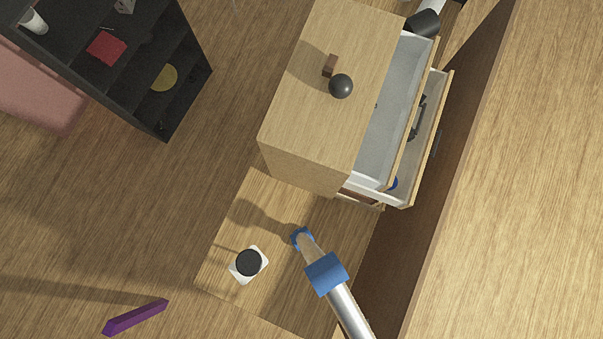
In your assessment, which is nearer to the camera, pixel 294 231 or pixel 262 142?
pixel 262 142

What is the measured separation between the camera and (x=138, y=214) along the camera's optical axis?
2.22 metres

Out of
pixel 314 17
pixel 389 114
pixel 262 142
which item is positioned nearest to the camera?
pixel 262 142

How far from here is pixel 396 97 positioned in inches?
41.05

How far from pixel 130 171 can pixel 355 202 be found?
1.71 m

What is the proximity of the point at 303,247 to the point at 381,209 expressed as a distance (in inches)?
17.21

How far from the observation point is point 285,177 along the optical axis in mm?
1273

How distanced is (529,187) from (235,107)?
2.14 metres

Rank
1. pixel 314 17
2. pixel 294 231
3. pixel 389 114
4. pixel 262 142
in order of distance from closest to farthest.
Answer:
pixel 262 142, pixel 314 17, pixel 389 114, pixel 294 231

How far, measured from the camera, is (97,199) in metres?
2.24

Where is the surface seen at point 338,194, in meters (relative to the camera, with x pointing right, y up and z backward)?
(0.141, -0.095, -1.272)

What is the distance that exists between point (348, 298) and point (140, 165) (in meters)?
2.05

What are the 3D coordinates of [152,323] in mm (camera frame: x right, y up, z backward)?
(-938, -968, -2077)

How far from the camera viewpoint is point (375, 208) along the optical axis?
1.26 meters

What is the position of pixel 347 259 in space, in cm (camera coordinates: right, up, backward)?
(18.4, -36.2, -132.1)

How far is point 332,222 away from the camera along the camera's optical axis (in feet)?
4.44

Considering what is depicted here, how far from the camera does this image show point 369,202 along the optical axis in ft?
3.94

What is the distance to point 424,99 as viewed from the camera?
118.0cm

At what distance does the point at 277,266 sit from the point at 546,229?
6.423ft

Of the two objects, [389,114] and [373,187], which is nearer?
[373,187]

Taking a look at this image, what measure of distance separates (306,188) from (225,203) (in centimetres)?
107.3

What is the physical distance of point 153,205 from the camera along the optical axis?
2.24 meters

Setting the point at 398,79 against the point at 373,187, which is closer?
the point at 373,187
